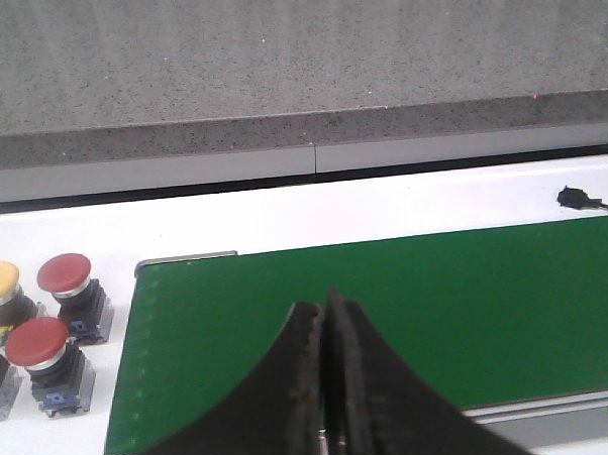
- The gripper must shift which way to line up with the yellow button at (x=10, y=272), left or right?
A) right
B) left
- B) left
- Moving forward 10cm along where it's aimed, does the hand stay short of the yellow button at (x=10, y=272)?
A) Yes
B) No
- A) Yes
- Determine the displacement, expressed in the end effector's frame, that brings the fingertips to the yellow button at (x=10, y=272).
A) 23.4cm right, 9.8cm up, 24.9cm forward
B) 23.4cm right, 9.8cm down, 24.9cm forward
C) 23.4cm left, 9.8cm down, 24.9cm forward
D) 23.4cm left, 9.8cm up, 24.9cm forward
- C) 23.4cm left, 9.8cm down, 24.9cm forward
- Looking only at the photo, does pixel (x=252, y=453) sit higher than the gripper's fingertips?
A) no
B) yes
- A) no
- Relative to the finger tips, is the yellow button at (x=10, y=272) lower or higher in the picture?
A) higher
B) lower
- A) higher
